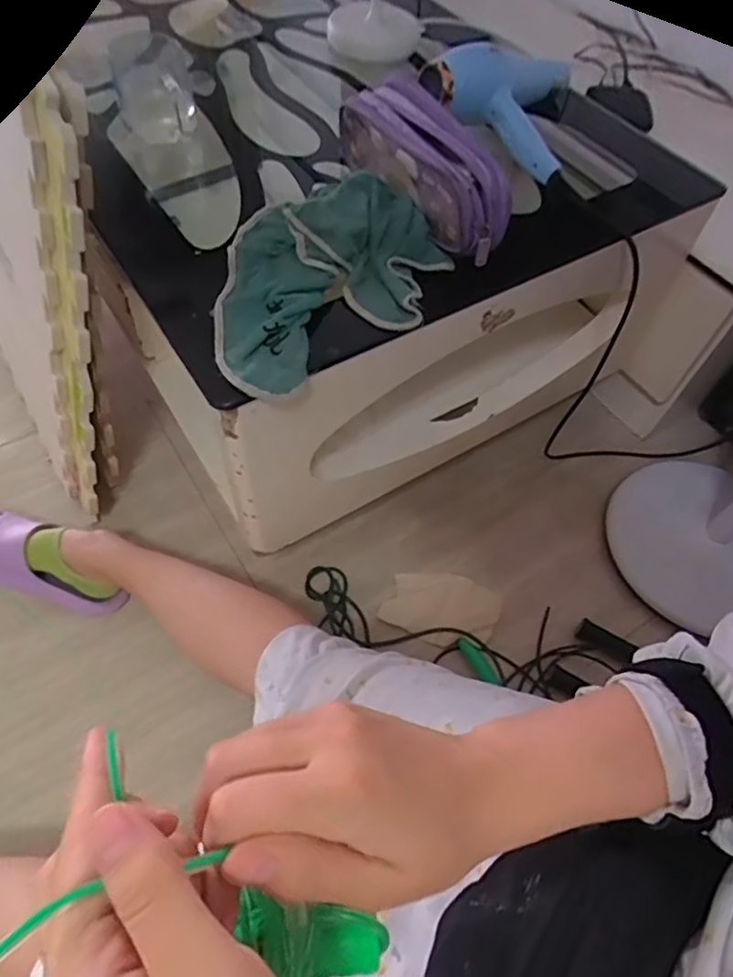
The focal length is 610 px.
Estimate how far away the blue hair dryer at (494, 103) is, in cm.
72.1
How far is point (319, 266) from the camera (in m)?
0.55
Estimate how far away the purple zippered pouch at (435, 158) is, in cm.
61.4
